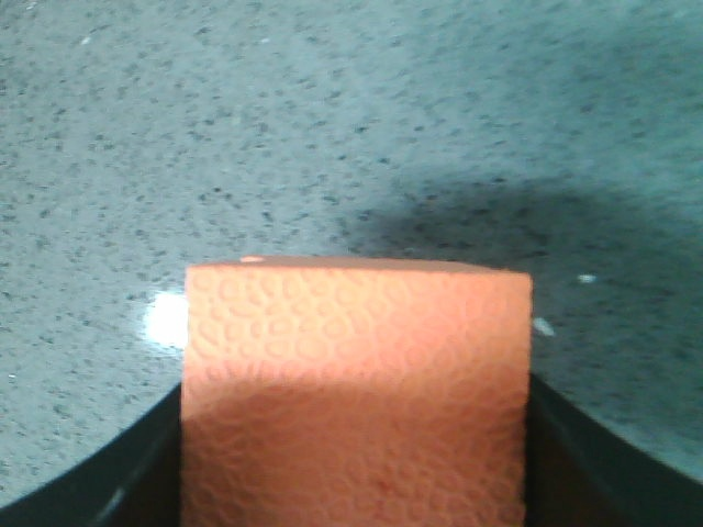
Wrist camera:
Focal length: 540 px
Camera distance of pixel x=554, y=481?
=> 0.078 m
Work out whether pixel x=521, y=175 or pixel x=30, y=78 is the more distant one.
=> pixel x=30, y=78
Pixel x=668, y=85 vs pixel x=129, y=361: is the first one farther from the camera?
=> nope
Depth estimate for pixel x=173, y=144, please.
=> 0.202 m
Please determine how far apart pixel x=129, y=361 and pixel x=30, y=78 are.
=> 0.117 m
distance from camera to pixel x=468, y=188?
=> 0.184 m
how far pixel x=468, y=188 from pixel x=668, y=85
=> 0.070 m
Next, the distance between pixel x=521, y=175 and pixel x=554, y=481.
=> 0.122 m
